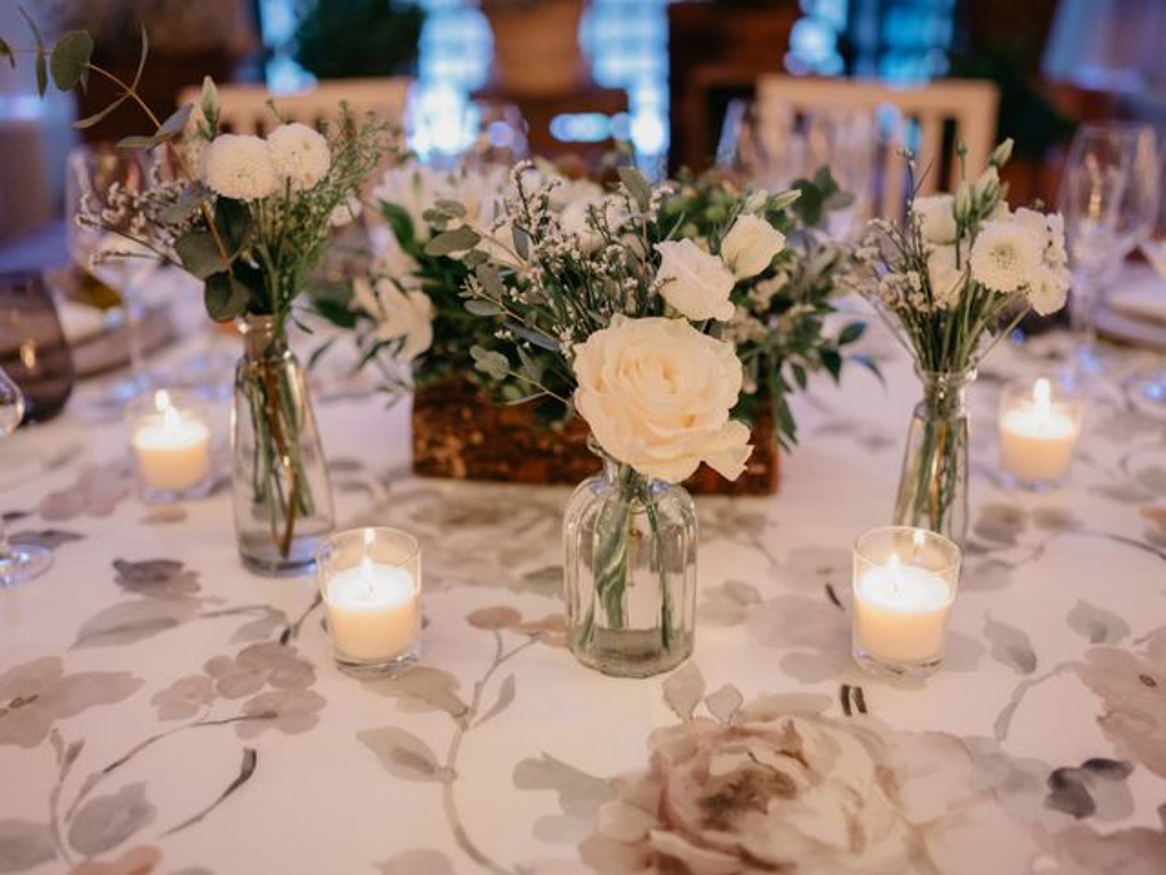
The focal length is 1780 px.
**Question:** What is the depth value of the wooden box planter @ (x=543, y=449)?
**Answer:** Around 110.9 cm

**Question:** What distance is the glass votive holder @ (x=902, y=600) from the camera at?
**Answer:** Around 91.0 cm

**Question:** I need to know which of the spot at (x=587, y=545) and the floral arrangement @ (x=698, y=216) is farther from the camera.
**Answer:** The floral arrangement @ (x=698, y=216)

**Question:** What's the depth to the glass bud vase @ (x=276, y=456)?
**Answer:** Around 100.3 cm

